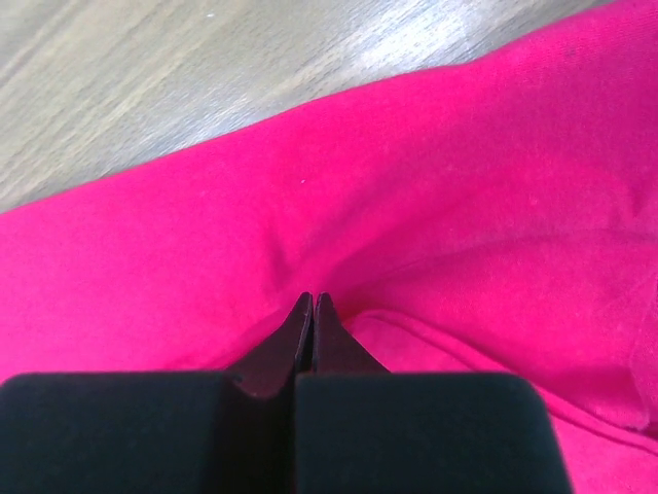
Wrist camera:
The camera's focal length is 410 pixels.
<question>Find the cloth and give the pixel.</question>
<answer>(431, 186)</answer>
